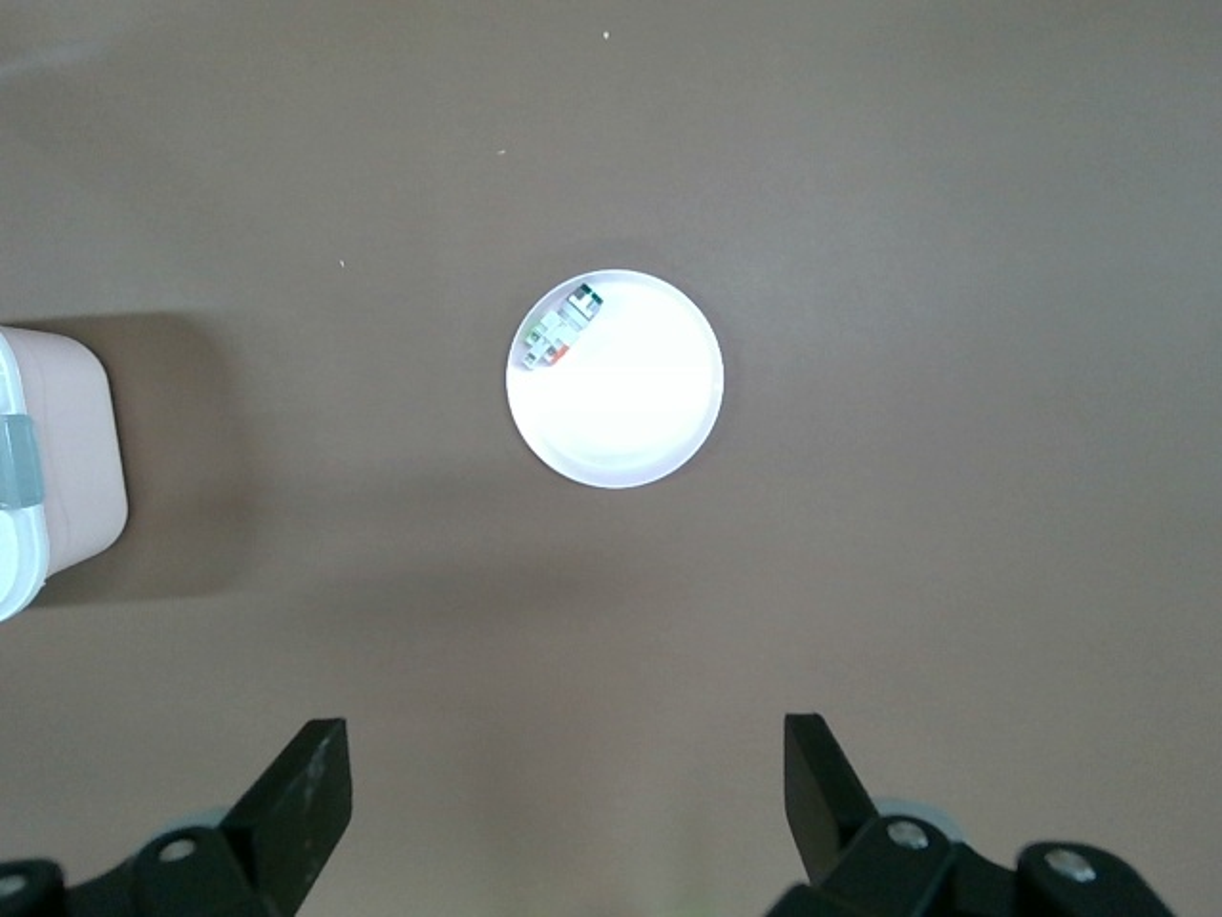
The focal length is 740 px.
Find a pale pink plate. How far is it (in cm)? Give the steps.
Position in the image: (638, 409)
Opposite edges: (613, 270), (613, 488)
Size in pixels = 488 - 270 = 218 px
True size ≈ 18.5 cm
Depth = focal length · true size / size in pixels = 740 · 18.5 / 218 = 62.8 cm
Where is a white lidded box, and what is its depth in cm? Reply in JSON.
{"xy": [58, 470], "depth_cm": 55.9}
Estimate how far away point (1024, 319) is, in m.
0.633
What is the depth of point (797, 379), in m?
0.642
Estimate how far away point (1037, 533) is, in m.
0.655
